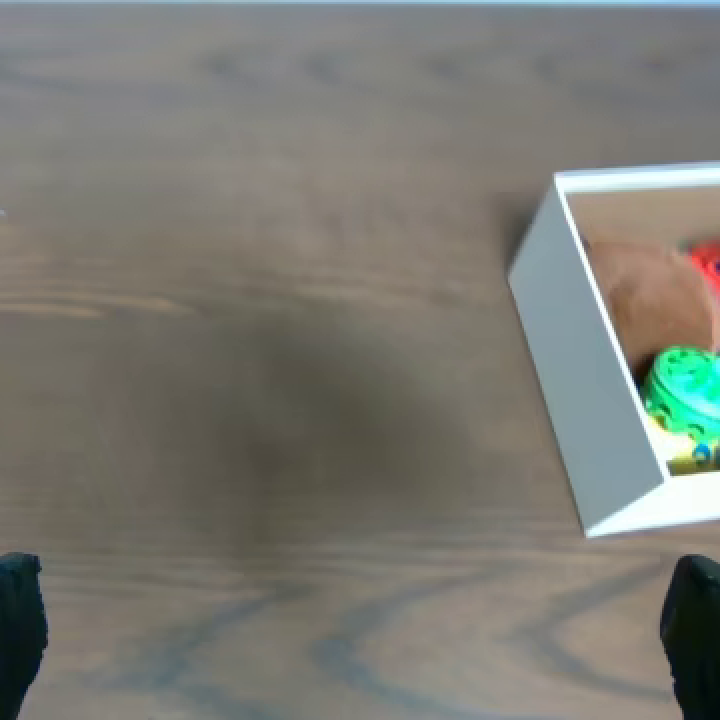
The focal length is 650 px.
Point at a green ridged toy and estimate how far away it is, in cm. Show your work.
Position in the image: (697, 393)
Edge pixels: (681, 433), (717, 357)
Size in the image = √((717 − 681)² + (433 − 357)²) = 84 px
Real size ≈ 4.4 cm
Distance = focal length × real size ÷ size in the image = 650 × 4.4 ÷ 84 = 34.0 cm
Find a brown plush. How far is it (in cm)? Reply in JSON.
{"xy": [657, 293], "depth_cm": 36.0}
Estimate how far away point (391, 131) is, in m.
0.529
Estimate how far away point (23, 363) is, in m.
0.411
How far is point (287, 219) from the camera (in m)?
0.479
